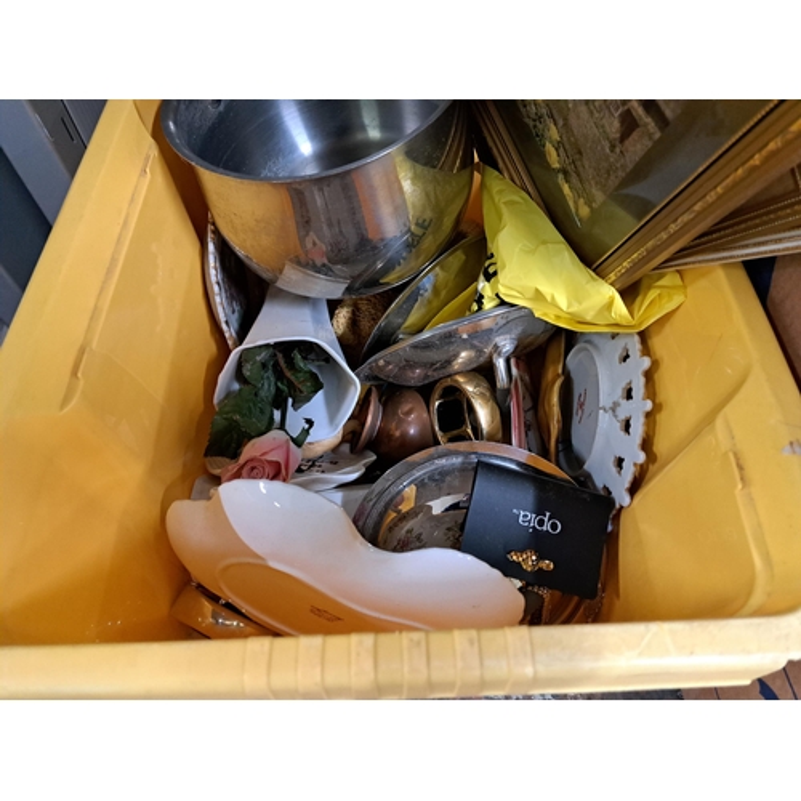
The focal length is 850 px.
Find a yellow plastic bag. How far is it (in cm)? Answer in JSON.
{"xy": [558, 271], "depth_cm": 56.0}
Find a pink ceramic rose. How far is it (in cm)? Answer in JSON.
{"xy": [266, 458], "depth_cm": 57.6}
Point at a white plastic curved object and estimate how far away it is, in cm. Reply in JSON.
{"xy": [327, 566], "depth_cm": 53.2}
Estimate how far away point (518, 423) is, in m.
0.611
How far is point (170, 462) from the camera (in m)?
0.591
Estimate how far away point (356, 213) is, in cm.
54.1
